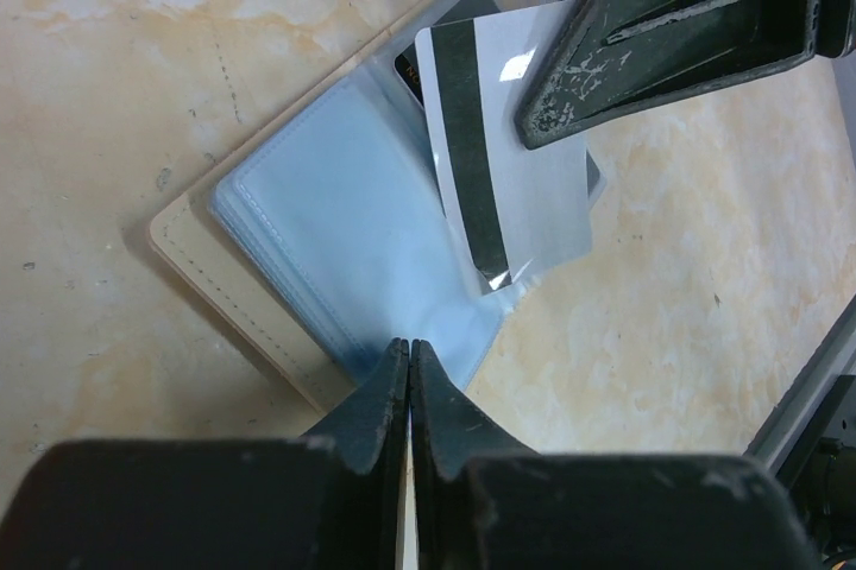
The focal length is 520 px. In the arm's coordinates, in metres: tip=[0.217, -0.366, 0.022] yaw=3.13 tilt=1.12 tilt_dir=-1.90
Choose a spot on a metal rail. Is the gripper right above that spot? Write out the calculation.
Metal rail: at (835, 358)
Where the gripper would land: (388, 352)
Gap right in the picture: about 0.382 m
Gap up in the picture: about 0.001 m
Picture right, in the arm's axes = (cos(yaw), sin(yaw)) = (cos(3.13), sin(3.13)) = (-1.000, 0.012)
Picture up, in the arm's axes = (-sin(yaw), cos(yaw)) = (-0.012, -1.000)
Move = gap right * picture right + gap up * picture up = 0.382 * (-1.000, 0.012) + 0.001 * (-0.012, -1.000) = (-0.382, 0.004) m
New position = tip + move = (0.217, -0.366) + (-0.382, 0.004) = (-0.165, -0.362) m
Length of the move = sqrt((-0.382)^2 + 0.004^2) = 0.382 m
Lined up (within 0.02 m)? 0.382 >= 0.02, so no
